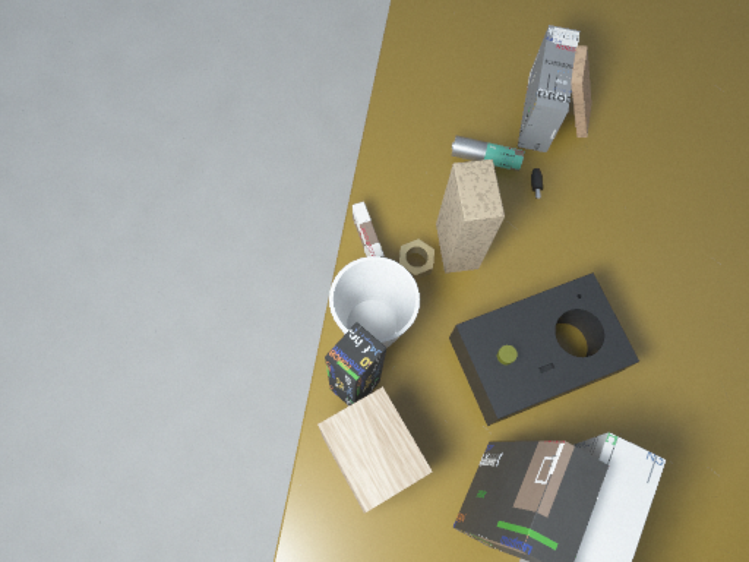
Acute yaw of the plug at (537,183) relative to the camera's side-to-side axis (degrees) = 89
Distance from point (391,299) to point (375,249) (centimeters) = 4.8
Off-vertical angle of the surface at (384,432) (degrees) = 90
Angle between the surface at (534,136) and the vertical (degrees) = 0
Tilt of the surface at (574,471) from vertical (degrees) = 77
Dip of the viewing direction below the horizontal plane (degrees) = 71
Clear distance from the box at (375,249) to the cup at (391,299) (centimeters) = 2.5
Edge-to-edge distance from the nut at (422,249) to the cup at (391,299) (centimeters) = 3.0
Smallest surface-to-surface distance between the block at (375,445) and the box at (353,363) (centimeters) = 0.5
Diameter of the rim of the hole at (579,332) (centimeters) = 4.4
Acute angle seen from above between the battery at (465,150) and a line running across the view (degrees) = 14
